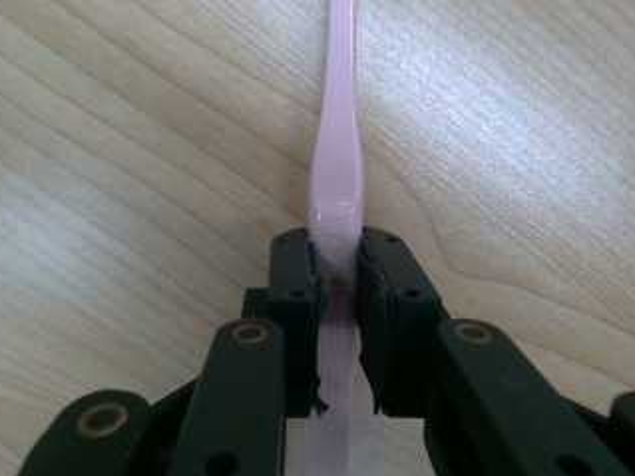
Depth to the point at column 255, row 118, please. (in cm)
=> I'd estimate 11.3 centimetres.
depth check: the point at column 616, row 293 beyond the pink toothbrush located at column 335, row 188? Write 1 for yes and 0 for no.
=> 1
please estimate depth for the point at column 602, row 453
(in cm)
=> 4.9 centimetres or so.
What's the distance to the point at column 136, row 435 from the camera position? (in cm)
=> 5.3 centimetres, roughly.
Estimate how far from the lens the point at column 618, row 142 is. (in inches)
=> Estimated at 4.5 inches.
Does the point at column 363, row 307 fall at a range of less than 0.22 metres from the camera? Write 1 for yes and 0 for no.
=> 1
